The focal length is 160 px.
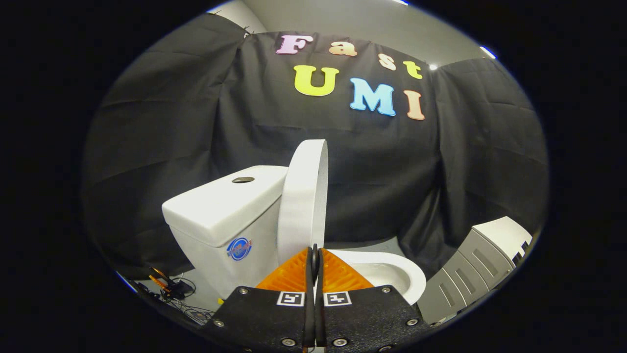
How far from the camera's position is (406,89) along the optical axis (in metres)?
0.96

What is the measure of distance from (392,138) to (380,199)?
495mm

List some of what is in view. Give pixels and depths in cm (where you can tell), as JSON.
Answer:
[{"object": "tank", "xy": [226, 206], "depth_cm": 17.9}, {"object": "round flush button", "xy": [243, 180]}]

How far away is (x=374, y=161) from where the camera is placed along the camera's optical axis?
1020 millimetres

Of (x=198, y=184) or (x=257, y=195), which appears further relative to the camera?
(x=198, y=184)

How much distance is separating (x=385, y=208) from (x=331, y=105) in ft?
2.99

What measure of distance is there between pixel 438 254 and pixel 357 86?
1558mm

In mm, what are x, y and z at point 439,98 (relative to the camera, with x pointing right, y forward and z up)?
(1068, 909, 852)

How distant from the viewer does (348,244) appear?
1120 mm

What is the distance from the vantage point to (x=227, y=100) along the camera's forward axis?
0.82m

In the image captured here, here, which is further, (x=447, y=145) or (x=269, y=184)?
(x=447, y=145)

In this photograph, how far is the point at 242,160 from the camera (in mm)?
931

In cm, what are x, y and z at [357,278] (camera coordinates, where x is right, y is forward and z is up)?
(2.6, 8.6, -7.3)

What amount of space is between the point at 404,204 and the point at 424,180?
0.889ft

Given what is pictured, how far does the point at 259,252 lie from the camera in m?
0.22

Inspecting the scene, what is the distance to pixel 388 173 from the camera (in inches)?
41.24

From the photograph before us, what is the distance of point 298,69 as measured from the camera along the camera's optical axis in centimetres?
87.7
